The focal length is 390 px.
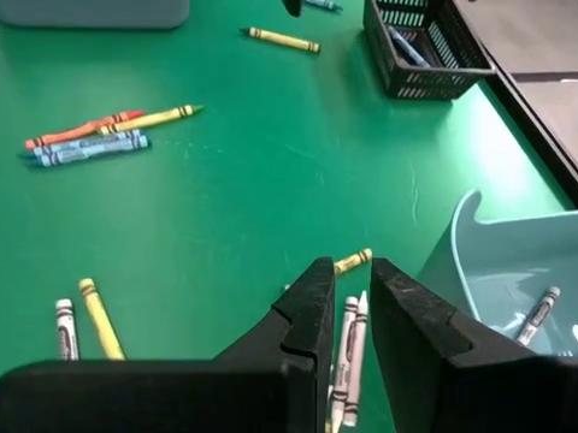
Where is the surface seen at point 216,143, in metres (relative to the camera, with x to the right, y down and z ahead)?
(-0.064, -0.064, 0.353)

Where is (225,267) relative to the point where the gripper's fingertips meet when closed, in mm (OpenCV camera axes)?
(-66, 20, 188)

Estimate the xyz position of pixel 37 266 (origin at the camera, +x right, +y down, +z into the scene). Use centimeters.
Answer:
(-16.9, 3.4, 27.8)

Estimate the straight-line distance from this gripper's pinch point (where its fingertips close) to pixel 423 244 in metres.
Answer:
0.240

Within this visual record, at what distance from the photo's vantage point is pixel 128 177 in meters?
0.324

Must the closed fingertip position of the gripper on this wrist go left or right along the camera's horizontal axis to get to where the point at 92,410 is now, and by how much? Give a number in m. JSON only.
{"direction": "left", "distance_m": 0.037}

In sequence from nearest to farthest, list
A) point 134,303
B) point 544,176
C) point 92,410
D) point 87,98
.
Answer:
point 92,410
point 134,303
point 87,98
point 544,176

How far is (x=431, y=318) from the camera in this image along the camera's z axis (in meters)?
0.070

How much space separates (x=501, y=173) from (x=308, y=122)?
20.4 cm

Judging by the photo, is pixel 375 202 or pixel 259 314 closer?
pixel 259 314

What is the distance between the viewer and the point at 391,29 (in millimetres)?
471

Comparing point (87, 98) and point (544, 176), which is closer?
point (87, 98)

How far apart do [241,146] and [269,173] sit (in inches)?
1.49

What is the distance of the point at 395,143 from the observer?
1.264 feet

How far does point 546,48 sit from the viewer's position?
207.5 cm

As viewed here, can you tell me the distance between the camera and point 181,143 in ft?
1.142

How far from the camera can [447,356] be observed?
0.059 metres

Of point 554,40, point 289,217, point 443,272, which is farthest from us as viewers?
point 554,40

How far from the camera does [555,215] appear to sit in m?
0.266

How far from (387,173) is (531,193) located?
0.155 m

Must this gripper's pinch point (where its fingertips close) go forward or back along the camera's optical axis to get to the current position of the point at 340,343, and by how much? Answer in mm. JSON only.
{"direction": "forward", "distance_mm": 165}

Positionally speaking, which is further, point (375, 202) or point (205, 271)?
point (375, 202)

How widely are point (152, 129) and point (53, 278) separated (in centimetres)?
14.5

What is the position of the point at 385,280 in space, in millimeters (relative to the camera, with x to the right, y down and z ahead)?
(22, 15, 89)

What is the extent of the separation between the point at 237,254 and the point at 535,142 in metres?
0.347

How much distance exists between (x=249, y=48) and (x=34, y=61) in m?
0.200

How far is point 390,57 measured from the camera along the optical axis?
15.05 inches
